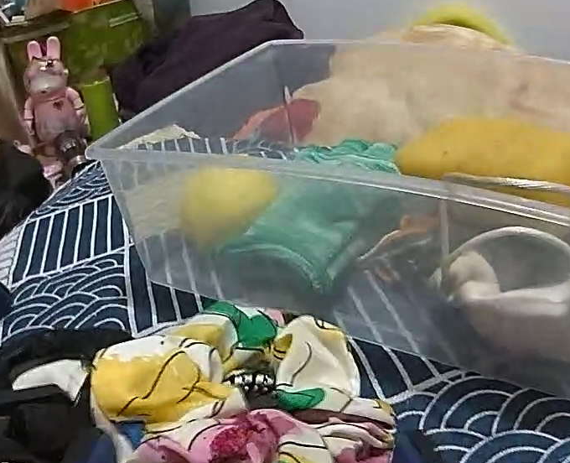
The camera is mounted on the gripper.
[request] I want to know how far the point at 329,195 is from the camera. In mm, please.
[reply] 156 mm
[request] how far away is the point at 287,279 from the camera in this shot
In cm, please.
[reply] 19.1 cm
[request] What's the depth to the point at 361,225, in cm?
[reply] 15.7 cm
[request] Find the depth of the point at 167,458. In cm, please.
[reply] 10.0 cm
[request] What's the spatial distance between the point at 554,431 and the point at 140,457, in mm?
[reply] 128 mm
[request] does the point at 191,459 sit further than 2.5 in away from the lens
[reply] Yes
